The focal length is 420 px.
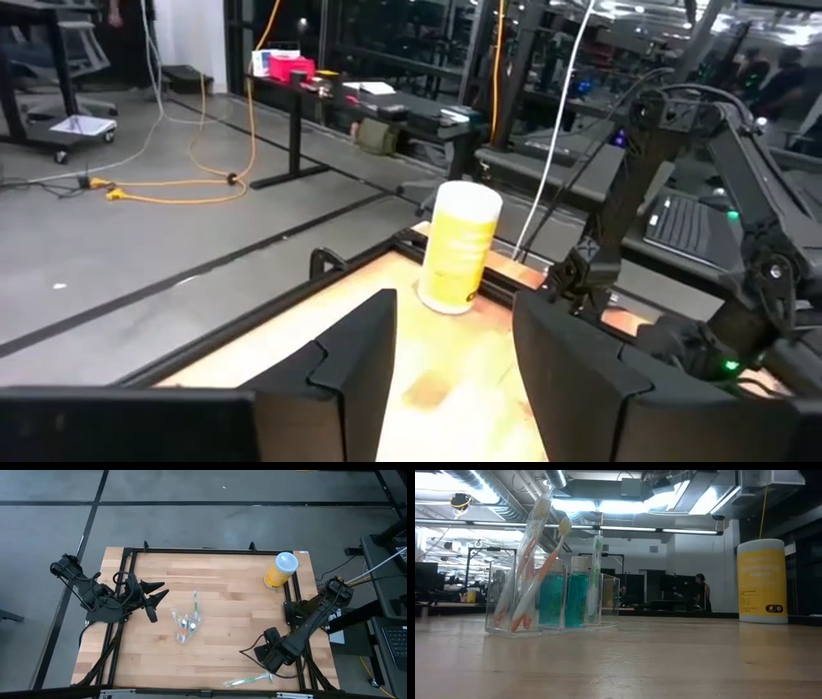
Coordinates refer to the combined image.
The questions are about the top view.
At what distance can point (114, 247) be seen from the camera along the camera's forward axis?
84.59 inches

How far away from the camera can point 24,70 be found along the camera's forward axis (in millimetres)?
3386

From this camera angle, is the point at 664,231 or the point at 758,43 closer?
the point at 664,231

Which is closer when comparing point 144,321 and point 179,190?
point 144,321

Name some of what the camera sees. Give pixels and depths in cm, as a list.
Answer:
- canister (459, 247): 67.9 cm

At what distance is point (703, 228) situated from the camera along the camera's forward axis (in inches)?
43.55

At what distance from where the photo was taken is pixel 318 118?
487.3 cm

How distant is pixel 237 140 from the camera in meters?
3.86

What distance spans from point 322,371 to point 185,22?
5.70m

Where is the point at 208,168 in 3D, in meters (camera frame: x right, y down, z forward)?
(-1.597, -0.515, 3.202)

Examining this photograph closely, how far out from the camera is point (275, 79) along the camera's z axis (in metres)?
2.59

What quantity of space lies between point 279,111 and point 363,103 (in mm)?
3017

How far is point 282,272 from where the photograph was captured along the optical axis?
221.7 cm

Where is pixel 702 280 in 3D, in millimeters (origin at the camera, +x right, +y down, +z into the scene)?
(651, 103, 934)

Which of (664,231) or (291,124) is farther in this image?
(291,124)

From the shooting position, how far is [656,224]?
107.3 cm

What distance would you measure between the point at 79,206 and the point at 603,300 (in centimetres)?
288.9

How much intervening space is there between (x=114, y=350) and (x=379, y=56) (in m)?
3.12
